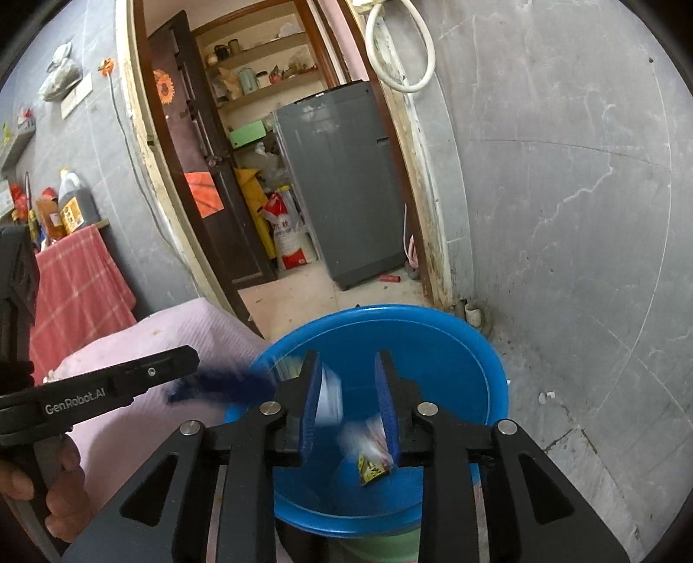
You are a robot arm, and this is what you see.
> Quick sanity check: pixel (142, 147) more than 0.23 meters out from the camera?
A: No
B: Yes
B
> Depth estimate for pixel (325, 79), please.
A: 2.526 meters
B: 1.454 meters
B
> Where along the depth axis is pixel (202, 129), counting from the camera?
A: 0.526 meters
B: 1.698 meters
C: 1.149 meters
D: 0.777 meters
C
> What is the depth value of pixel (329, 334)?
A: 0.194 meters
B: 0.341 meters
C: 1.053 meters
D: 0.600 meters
B
